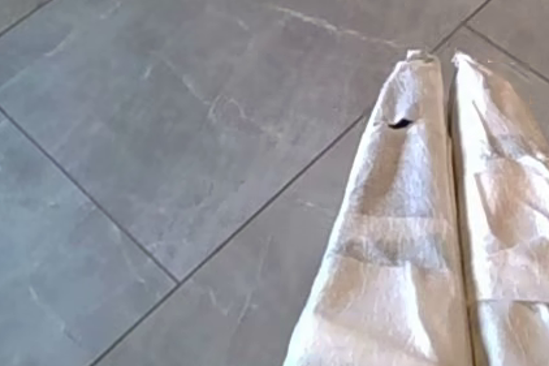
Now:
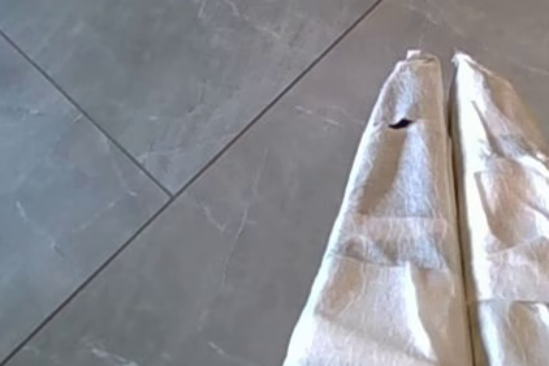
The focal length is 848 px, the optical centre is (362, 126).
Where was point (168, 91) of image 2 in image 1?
[177, 185]
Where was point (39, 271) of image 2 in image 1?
[48, 353]
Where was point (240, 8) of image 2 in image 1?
[246, 110]
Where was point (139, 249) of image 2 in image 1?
[146, 332]
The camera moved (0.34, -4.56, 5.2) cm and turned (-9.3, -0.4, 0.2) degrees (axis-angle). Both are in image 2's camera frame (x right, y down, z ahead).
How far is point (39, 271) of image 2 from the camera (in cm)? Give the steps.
In image 1: (48, 353)
Lens distortion: small
Without the rotation = (48, 353) rotated by (9.3, 0.4, -0.2) degrees = (64, 211)
Parallax in y = 211 − 271 = -60 px
Pixels from centre = 211 − 126 = 85 px
Depth = (focal length × move down − pixels from centre × move ahead) / parallax = (848 × (-4.56) − 85 × 5.2) / (-60) = (-3866.88 − 442) / (-60) = -4308.88 / (-60) = 71.8 cm
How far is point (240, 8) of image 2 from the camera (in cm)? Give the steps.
In image 1: (246, 110)
Lens distortion: small
Without the rotation = (246, 110) rotated by (9.3, 0.4, -0.2) degrees = (250, -29)
Parallax in y = -29 − 8 = -37 px
Pixels from centre = -29 − 126 = -155 px
Depth = (focal length × move down − pixels from centre × move ahead) / parallax = (848 × (-4.56) − (-155) × 5.2) / (-37) = (-3866.88 − (-806)) / (-37) = -3060.88 / (-37) = 82.7 cm
